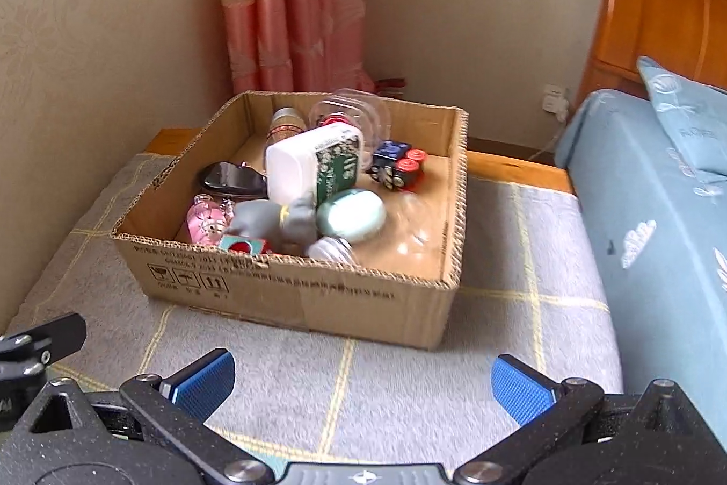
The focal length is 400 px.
Q: Is the 3 cm finger gap too small to fit the frosted white container located at (319, 161)?
A) Yes
B) No
A: A) Yes
Q: The cardboard box located at (397, 297) stays where it is. Does the frosted white container located at (319, 161) need to move up or down in the image to get there?
A) up
B) down
A: B) down
Q: The location of the frosted white container located at (319, 161): how do I move the grey toy located at (290, 225) there, using the camera's left/right, up/down and forward/back?
A) 2.0 cm to the right / 5.5 cm down / 2.1 cm forward
B) 2.0 cm to the right / 5.5 cm up / 2.1 cm forward
A: B) 2.0 cm to the right / 5.5 cm up / 2.1 cm forward
